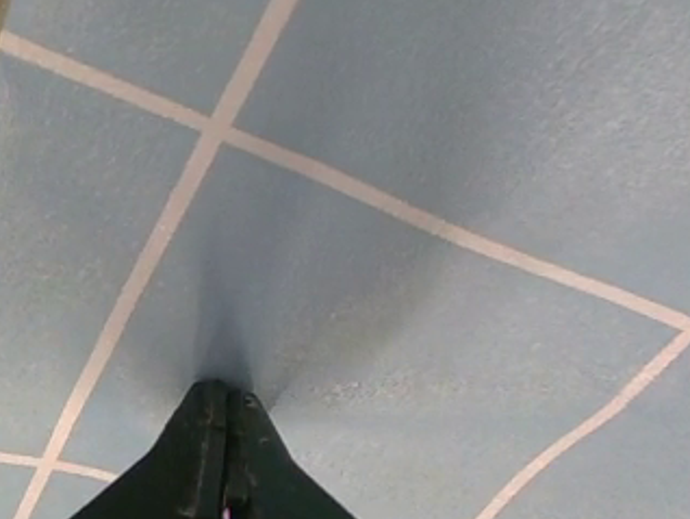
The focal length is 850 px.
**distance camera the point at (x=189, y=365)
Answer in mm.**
approximately 140 mm

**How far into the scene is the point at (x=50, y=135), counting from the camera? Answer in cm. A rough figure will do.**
approximately 11 cm

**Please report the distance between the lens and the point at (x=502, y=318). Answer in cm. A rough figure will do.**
approximately 14 cm

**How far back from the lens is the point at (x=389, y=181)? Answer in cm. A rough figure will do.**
approximately 12 cm

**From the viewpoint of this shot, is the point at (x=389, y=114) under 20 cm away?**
yep

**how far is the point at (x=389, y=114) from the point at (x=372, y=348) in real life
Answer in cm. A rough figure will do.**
approximately 4 cm

